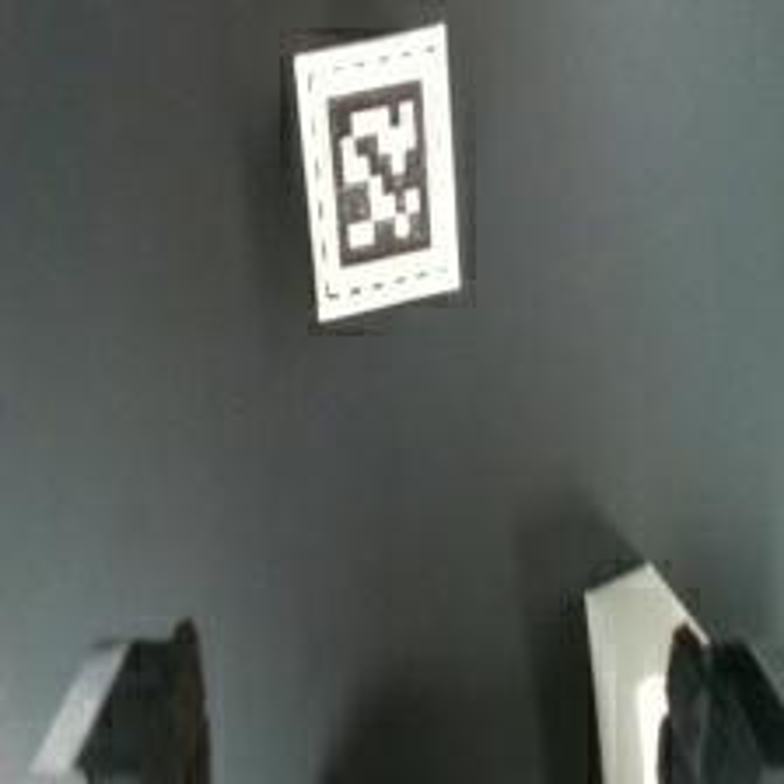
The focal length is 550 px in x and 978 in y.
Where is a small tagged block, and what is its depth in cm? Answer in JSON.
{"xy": [372, 117], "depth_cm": 11.3}
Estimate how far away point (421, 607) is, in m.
0.160
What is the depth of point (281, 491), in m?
0.152
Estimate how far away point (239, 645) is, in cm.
15.6
